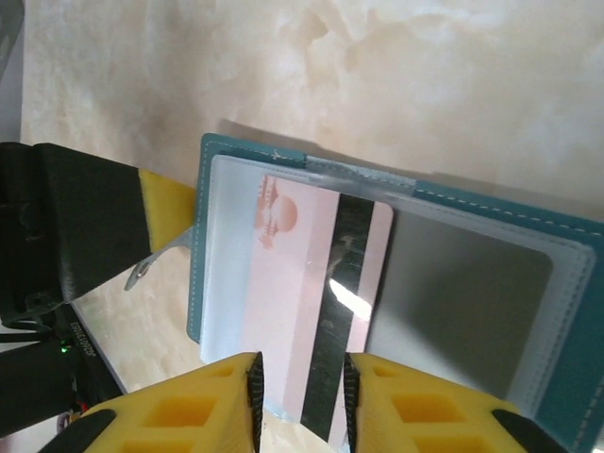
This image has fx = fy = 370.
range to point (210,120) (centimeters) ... 18
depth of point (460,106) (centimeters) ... 10
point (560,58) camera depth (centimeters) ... 9
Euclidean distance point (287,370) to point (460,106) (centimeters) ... 11
